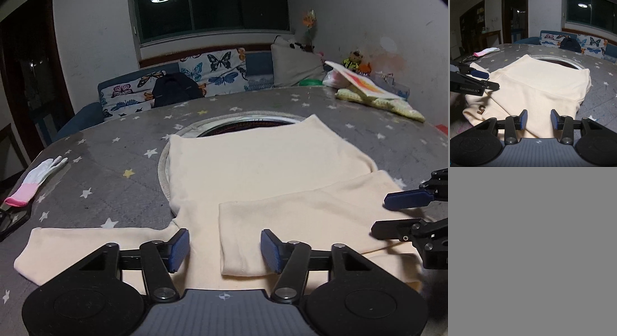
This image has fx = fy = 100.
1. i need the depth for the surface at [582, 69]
Close to 312mm.
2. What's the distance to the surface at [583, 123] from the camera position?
Depth: 73mm.
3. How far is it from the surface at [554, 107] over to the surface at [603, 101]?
Just about 136mm.
